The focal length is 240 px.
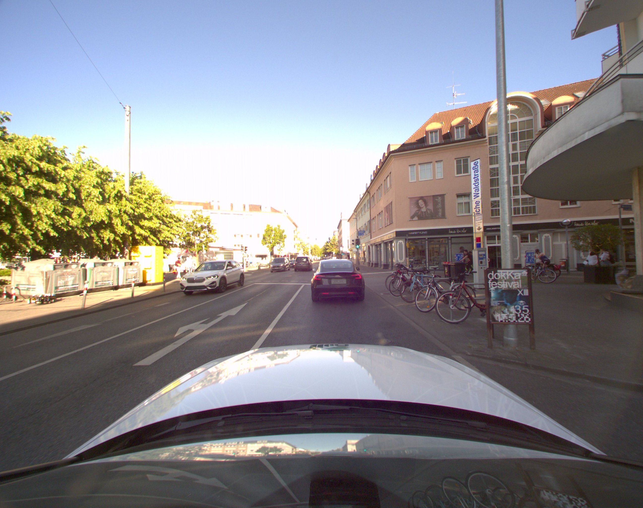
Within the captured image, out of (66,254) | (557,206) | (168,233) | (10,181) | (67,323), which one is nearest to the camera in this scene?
(67,323)

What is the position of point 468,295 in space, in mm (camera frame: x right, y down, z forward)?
(3151, 938, 5313)

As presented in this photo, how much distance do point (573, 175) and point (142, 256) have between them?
67.0 feet

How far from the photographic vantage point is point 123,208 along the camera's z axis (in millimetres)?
13632

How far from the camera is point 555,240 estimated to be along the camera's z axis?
1870cm

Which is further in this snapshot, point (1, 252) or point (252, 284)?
point (252, 284)

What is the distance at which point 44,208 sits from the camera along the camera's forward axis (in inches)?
386

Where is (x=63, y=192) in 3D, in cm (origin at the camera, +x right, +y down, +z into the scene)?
(-1138, -258, 1041)

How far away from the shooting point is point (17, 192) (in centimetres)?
916

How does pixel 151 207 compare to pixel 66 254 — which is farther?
pixel 151 207

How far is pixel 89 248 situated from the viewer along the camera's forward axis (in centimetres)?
1271

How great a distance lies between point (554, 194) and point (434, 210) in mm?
12526

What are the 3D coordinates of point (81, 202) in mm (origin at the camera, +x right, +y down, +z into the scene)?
(-11871, -2406, 11683)

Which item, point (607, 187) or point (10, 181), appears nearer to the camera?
point (607, 187)

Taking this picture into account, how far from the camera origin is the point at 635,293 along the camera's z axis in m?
5.78

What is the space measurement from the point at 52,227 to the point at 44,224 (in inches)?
11.8

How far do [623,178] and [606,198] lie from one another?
4.02 m

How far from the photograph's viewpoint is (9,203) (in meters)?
9.11

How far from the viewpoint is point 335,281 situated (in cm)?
759

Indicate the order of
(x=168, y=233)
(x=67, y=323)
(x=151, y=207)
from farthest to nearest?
(x=168, y=233) → (x=151, y=207) → (x=67, y=323)

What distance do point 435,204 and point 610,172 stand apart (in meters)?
15.1

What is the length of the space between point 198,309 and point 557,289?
12.9 metres

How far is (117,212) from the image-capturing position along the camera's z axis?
1301 cm
